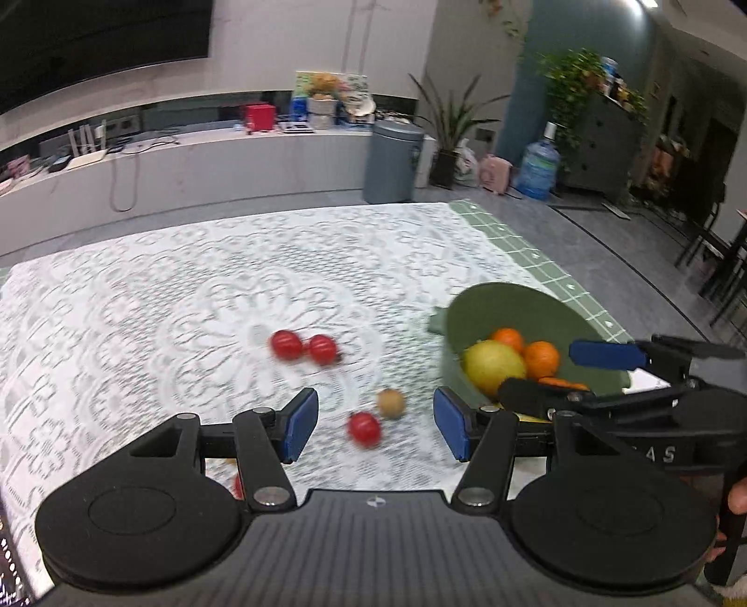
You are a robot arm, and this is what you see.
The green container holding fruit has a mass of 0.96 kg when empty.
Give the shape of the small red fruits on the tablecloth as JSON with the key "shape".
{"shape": "round"}
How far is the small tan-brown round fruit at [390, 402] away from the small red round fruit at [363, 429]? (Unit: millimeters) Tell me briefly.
I get 39 mm.
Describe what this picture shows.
A black gripper with blue-tipped fingers faces a table with a white lace-patterned cloth, small red and tan round fruits and a green container of fruit, with a room with plants and a bin behind, and another similar gripper at the right.
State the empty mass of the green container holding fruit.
The green container has an empty mass of 0.96 kg.
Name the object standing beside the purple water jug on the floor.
The water jug is blue, not purple; a pink bag-like object is beside it.
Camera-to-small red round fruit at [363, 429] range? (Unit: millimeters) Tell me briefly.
278 mm, roughly.
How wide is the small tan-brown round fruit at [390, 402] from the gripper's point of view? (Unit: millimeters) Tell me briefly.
Probably around 26 mm.
